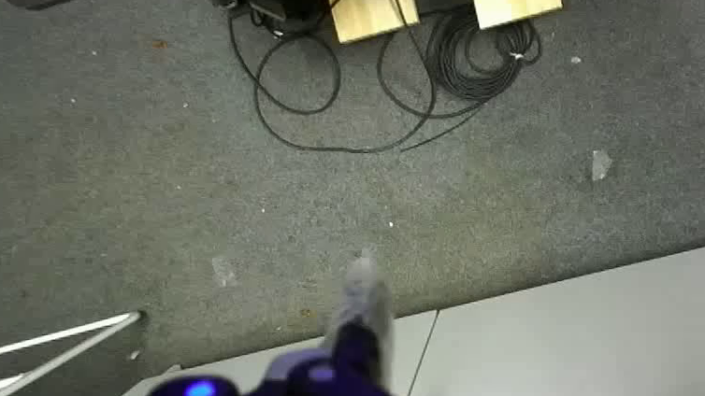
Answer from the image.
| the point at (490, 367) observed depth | 89.4 cm |
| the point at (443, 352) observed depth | 102.5 cm |
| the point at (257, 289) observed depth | 142.8 cm |
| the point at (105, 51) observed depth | 145.8 cm |
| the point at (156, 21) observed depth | 142.4 cm |
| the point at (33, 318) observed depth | 157.0 cm |
